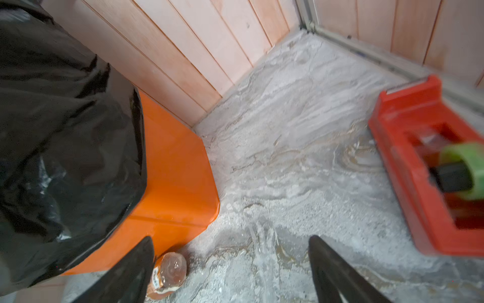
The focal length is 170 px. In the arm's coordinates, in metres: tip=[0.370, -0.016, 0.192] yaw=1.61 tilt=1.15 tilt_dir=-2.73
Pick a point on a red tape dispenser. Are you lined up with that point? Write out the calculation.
Red tape dispenser: pixel (419, 162)
Spot straight below the gripper: (315, 252)
Gap right in the picture ≈ 0.116 m
Gap up in the picture ≈ 0.059 m
Picture right, in the arm's axes = (cos(yaw), sin(yaw)) = (cos(1.61), sin(1.61)) = (-0.039, 0.999)
Picture up, in the arm's axes = (-sin(yaw), cos(yaw)) = (-0.999, -0.039)
Move = gap right * picture right + gap up * picture up = 0.116 * (-0.039, 0.999) + 0.059 * (-0.999, -0.039) = (-0.063, 0.114) m
New position = tip + move = (0.370, -0.016) + (-0.063, 0.114) = (0.307, 0.098) m
Length of the move = sqrt((-0.063)^2 + 0.114^2) = 0.130 m
Lined up (within 0.02 m)? 0.130 >= 0.02, so no
